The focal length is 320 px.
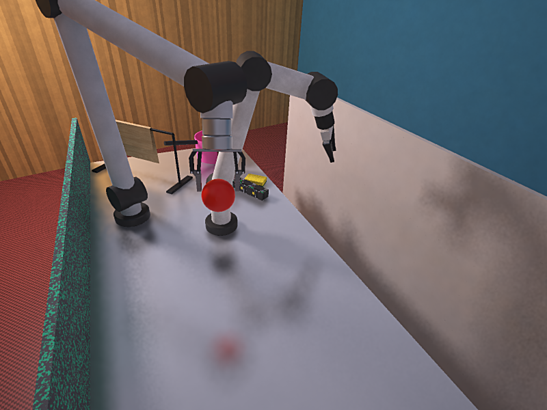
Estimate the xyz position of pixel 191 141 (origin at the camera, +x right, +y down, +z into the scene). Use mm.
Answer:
(-412, -319, 1582)

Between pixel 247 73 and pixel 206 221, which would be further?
pixel 206 221

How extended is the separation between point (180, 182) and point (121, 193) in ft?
1.14

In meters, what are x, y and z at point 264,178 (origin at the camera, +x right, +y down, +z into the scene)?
(-0.044, -0.128, 1.497)

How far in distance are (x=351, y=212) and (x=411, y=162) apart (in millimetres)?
462

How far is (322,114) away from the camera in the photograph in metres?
1.00

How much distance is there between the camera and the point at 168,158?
167.1 centimetres

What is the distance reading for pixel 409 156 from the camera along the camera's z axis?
3.854 feet

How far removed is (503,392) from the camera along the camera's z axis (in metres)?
1.02

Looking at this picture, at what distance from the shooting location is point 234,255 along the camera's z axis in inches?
42.80

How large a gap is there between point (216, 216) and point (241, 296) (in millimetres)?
329

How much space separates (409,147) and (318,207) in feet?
2.51

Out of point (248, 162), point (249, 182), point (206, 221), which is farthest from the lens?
point (248, 162)

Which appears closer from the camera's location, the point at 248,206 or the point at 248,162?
the point at 248,206

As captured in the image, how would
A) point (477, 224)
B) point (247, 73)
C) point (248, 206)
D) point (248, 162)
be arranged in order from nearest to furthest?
point (247, 73)
point (477, 224)
point (248, 206)
point (248, 162)

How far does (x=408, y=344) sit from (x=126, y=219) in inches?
39.85

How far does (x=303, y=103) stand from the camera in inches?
69.80

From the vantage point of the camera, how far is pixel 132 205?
3.836 ft

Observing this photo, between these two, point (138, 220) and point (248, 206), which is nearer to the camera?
point (138, 220)

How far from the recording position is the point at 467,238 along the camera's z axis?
1.03 m

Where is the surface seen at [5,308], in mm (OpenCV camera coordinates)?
(-1631, 631, 1929)

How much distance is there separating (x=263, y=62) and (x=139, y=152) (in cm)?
84.6

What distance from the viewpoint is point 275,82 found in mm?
920
